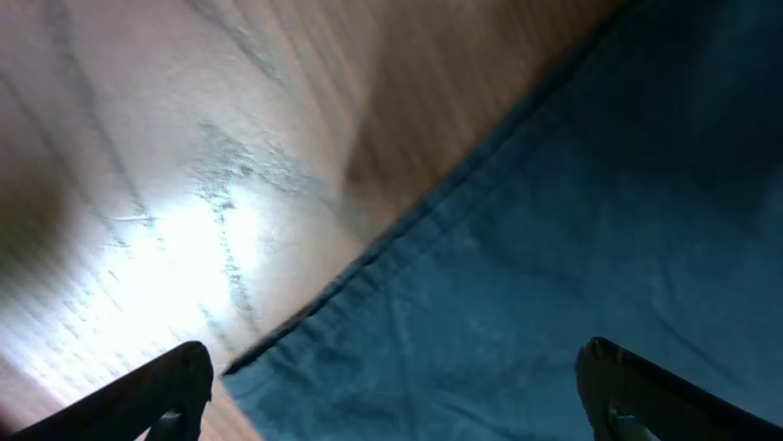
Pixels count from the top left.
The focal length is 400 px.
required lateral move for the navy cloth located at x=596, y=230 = Right.
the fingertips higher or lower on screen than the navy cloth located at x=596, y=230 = Lower.
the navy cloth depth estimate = 16.1 cm.
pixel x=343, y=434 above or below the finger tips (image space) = Below.
